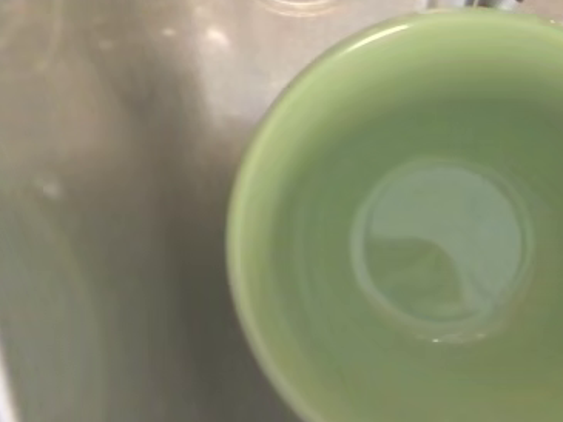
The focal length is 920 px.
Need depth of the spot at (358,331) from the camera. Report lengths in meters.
0.359 meters
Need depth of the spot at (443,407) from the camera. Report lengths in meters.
0.333 meters
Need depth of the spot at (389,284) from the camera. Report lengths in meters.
0.377 meters
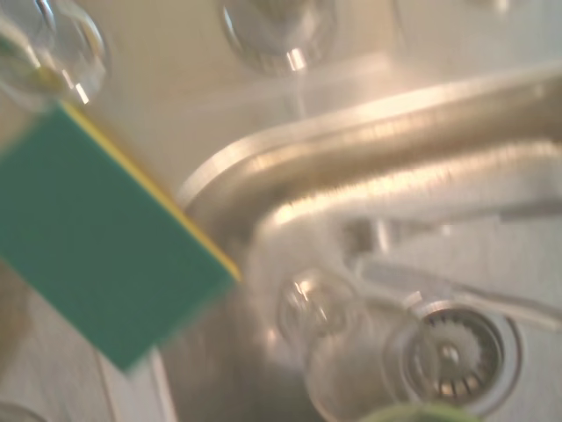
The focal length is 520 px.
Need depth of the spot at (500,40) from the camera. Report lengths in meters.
0.439 meters
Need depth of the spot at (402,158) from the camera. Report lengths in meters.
0.442 meters
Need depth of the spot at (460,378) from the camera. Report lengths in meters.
0.457 meters
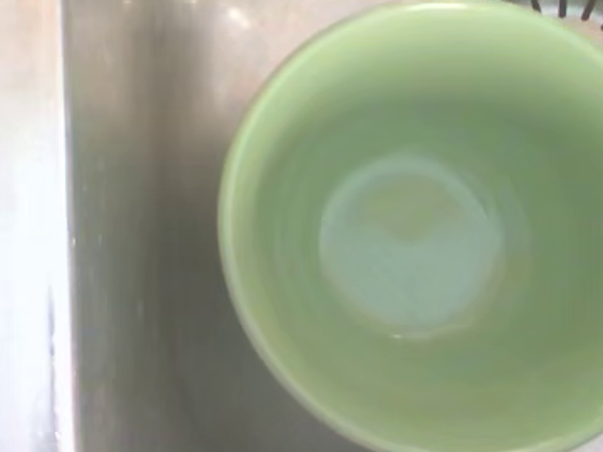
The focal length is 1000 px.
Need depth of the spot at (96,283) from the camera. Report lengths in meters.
0.246 meters
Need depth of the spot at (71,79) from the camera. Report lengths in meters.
0.227 meters
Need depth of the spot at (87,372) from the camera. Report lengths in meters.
0.230 meters
